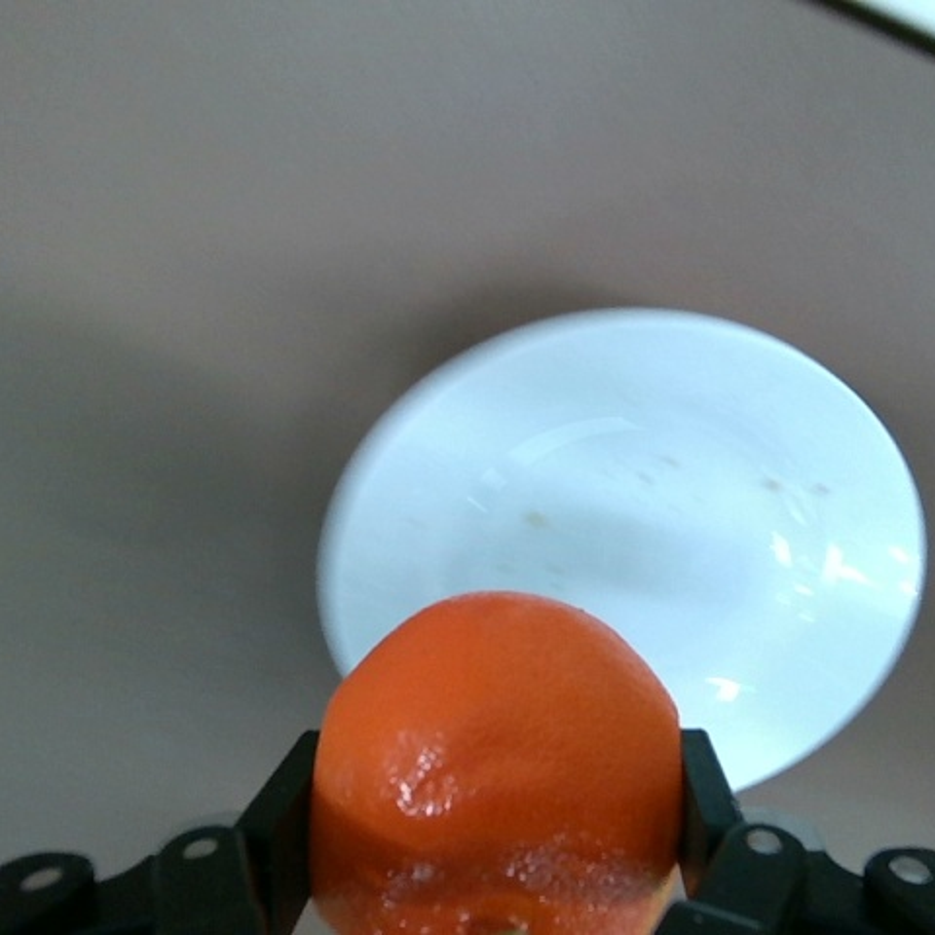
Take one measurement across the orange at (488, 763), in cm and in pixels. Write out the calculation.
Physical size ≈ 6.4 cm
Edge pixels: (316, 763), (680, 763)
Size in pixels = 680 − 316 = 364 px
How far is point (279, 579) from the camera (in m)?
0.32
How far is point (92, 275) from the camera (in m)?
0.26
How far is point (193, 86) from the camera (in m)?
0.23
